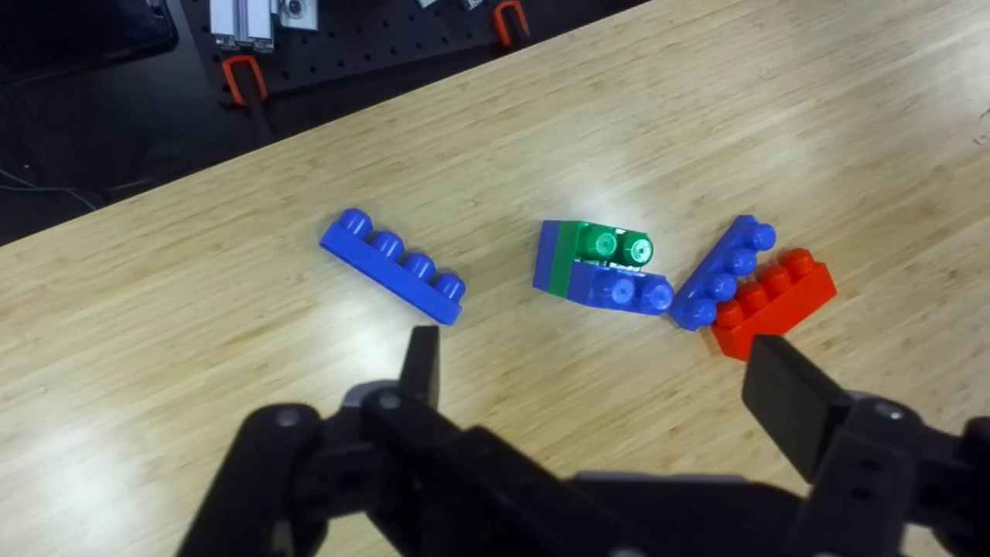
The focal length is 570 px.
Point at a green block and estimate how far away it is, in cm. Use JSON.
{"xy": [599, 244], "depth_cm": 44.0}
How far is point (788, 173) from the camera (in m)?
0.589
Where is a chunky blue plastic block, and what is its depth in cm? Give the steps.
Location: (606, 287)
Opposite edges: (569, 281), (672, 298)
Size in the image = √((672 − 569)² + (298 − 281)²) = 104 px
True size ≈ 7.9 cm
Depth = focal length × true size / size in the image = 570 × 7.9 / 104 = 43.3 cm
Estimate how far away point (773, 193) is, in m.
0.587
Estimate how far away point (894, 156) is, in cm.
62.5
